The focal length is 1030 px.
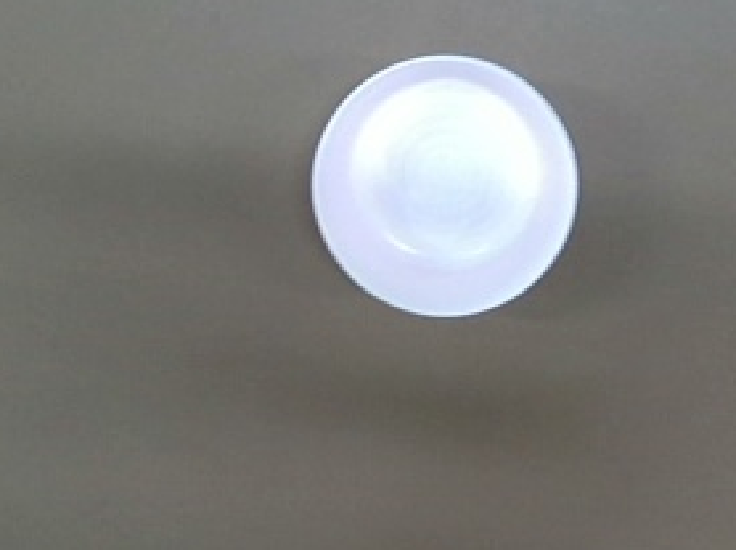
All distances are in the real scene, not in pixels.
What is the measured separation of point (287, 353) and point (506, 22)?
20.2 centimetres

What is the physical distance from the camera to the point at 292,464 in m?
0.564

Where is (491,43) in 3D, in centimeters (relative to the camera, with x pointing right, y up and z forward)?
(6.0, 11.0, 49.6)

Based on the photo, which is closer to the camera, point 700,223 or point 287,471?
point 700,223

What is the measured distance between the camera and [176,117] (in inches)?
20.39

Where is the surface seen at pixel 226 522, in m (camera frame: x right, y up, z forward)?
(-0.078, -0.139, 0.577)

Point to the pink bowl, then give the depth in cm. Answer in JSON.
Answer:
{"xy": [446, 186], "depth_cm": 51.5}

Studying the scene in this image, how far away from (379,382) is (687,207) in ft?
0.602

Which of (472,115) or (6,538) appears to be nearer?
(472,115)

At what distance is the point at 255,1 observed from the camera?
0.500 meters

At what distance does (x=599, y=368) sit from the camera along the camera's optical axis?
536 mm

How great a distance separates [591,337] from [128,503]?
272 mm

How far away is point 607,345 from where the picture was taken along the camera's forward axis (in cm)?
53.2

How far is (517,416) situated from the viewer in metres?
0.547

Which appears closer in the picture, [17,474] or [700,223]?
[700,223]

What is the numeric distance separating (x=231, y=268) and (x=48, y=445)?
0.146 m

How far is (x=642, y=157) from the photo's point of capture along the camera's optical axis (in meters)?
0.504

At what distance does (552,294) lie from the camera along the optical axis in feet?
1.730
